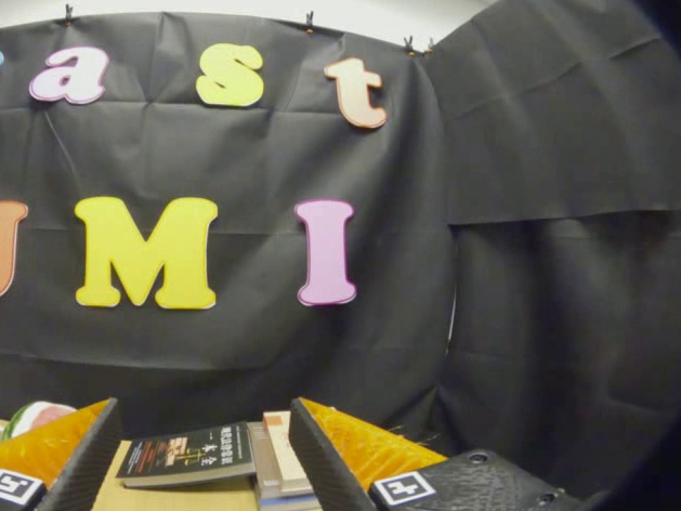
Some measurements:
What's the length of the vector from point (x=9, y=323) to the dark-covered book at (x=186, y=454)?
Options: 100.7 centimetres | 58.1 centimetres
58.1 centimetres
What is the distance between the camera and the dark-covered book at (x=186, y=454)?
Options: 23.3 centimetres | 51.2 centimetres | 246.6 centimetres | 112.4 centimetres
51.2 centimetres
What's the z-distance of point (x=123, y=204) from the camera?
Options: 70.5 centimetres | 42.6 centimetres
70.5 centimetres
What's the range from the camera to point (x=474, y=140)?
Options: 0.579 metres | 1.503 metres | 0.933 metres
0.933 metres
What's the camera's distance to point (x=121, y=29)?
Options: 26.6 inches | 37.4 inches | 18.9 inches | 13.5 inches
26.6 inches
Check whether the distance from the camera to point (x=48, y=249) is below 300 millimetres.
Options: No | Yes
No
